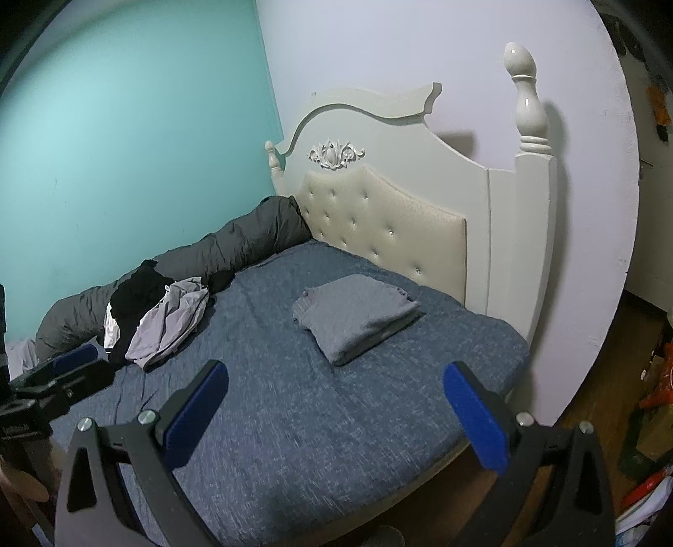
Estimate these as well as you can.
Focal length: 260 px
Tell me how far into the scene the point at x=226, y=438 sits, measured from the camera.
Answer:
approx. 16.4 inches
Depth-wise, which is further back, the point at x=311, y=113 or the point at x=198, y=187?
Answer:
the point at x=198, y=187
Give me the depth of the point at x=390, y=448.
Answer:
approx. 13.3 inches
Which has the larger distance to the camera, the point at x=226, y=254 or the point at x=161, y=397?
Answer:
the point at x=226, y=254
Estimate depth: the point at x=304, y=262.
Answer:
approx. 41.8 inches
